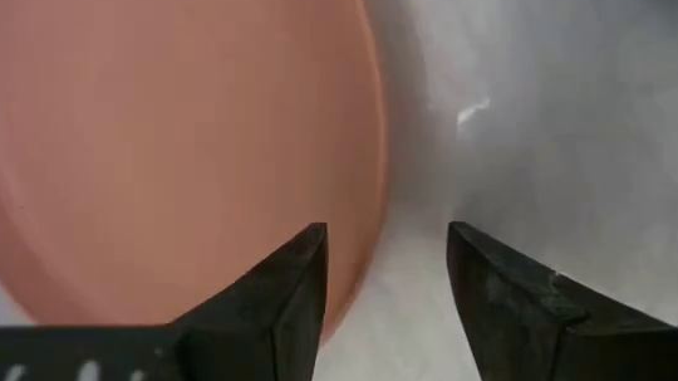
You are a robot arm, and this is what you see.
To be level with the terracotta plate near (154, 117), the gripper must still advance 41 millimeters.
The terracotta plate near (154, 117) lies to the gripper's left.
